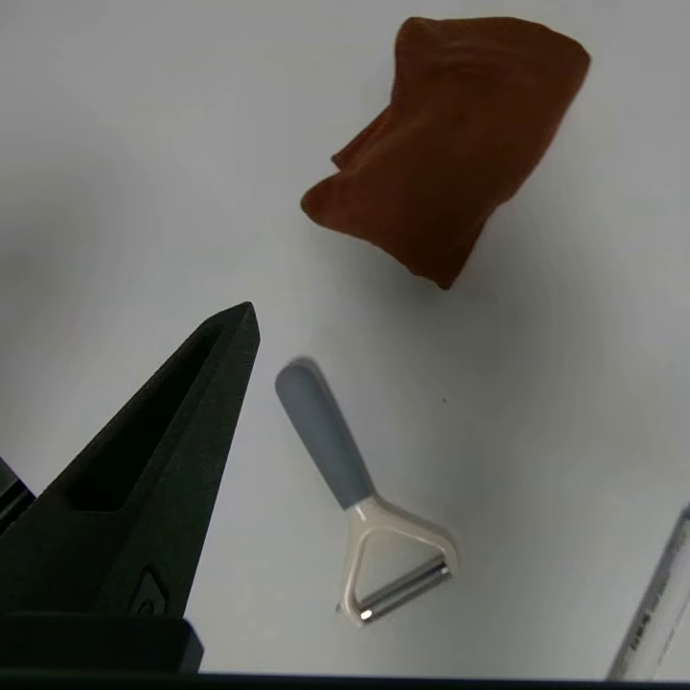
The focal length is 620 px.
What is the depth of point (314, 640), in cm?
32.7
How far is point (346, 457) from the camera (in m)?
0.339
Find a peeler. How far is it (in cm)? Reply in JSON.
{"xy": [304, 394], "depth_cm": 34.6}
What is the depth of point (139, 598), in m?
0.072
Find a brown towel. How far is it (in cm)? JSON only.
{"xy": [445, 156], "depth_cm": 34.8}
